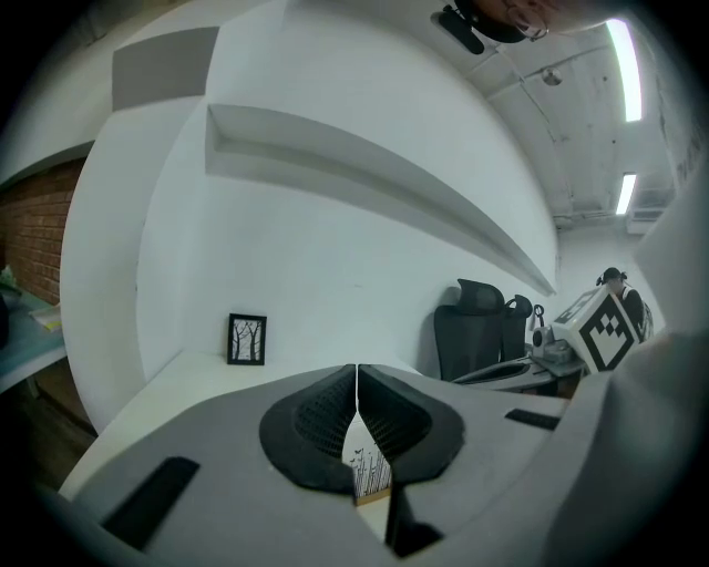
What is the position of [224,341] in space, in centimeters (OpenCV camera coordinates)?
(-40.3, 18.1, 42.3)

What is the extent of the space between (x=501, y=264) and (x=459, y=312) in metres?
0.81

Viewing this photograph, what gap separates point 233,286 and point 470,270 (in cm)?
112.8

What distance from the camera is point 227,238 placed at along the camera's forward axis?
0.42m

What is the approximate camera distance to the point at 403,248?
666 millimetres

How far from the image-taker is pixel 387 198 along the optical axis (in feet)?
2.04

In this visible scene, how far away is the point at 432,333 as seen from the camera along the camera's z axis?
76.3cm

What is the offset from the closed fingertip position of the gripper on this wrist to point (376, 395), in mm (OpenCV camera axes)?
(4, 10, -27)

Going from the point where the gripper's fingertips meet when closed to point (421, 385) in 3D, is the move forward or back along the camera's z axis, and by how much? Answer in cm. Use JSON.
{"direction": "back", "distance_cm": 3.7}

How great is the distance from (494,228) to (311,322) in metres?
1.08

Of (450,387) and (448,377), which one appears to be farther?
(448,377)

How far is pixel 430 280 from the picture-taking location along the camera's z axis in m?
0.73

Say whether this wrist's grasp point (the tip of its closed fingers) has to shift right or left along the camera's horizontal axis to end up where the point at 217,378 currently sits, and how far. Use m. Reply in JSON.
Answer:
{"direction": "left", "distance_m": 0.358}

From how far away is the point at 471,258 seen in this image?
2.868ft

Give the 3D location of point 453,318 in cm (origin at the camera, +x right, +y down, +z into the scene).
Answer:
(45.1, 16.4, 69.8)

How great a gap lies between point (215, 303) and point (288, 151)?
1.804 ft

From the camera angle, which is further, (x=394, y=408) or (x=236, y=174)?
(x=236, y=174)

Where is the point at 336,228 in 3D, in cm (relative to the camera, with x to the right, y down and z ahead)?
(-6.5, -18.4, 55.0)

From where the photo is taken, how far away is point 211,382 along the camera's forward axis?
0.30 metres

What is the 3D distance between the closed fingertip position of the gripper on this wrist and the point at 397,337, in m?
0.62

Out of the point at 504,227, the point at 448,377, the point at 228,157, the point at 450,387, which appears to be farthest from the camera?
the point at 504,227

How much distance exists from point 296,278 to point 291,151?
44.2 centimetres

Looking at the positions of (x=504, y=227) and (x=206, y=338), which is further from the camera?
(x=504, y=227)

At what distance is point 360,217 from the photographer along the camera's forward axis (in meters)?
0.58

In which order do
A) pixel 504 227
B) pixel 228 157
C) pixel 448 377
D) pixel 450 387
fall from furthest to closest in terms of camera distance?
pixel 504 227
pixel 448 377
pixel 228 157
pixel 450 387

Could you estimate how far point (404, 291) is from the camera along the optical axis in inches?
26.70

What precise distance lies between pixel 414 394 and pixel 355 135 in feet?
1.90
